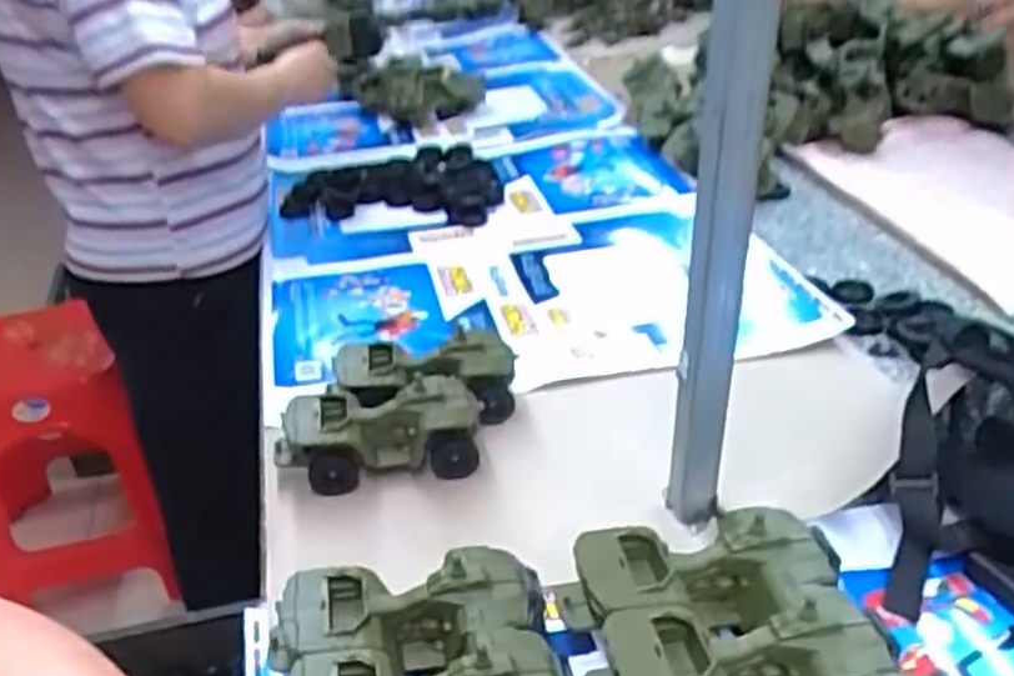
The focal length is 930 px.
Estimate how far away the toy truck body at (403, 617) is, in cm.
67.3
